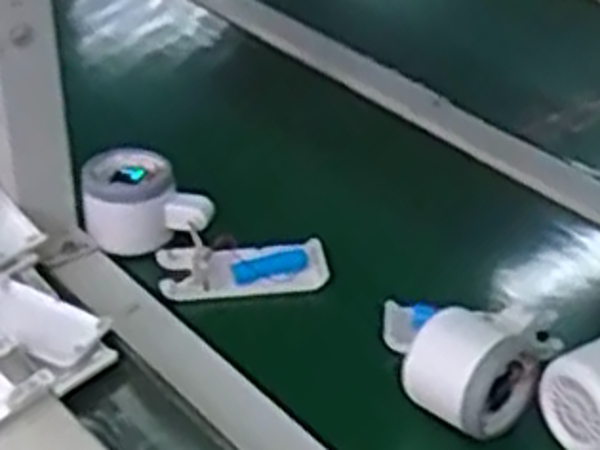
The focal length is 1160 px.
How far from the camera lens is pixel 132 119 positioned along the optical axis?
1.39 metres

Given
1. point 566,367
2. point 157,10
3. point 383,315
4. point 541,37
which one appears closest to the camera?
point 566,367

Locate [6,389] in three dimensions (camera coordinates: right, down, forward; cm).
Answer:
(-15.6, 8.8, 62.9)

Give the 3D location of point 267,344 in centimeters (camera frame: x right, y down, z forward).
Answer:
(-2.0, 7.3, 71.9)

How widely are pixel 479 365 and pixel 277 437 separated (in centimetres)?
12.2

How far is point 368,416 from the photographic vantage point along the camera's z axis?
0.67 meters

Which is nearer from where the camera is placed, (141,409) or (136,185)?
(141,409)

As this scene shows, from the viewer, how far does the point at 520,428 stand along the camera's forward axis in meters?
0.63

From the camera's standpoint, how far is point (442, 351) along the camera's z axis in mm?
617

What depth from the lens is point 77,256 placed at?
767 millimetres

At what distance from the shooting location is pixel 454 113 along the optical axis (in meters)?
1.00

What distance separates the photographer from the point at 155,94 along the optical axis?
1.38 meters

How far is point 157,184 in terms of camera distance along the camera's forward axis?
2.500ft

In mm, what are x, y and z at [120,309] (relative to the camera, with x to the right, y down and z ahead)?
(-109, 52, 718)

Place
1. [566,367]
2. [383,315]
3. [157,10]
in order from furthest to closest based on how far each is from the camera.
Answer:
[157,10] > [383,315] > [566,367]

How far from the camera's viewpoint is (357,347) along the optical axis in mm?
696

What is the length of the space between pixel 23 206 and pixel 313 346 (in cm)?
21.6

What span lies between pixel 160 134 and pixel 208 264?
27.13 inches

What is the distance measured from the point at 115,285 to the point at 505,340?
0.875ft

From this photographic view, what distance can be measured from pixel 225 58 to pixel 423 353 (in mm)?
815

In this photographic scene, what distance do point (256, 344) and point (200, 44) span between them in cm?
70.6

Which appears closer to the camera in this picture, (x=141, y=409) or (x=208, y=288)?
(x=141, y=409)
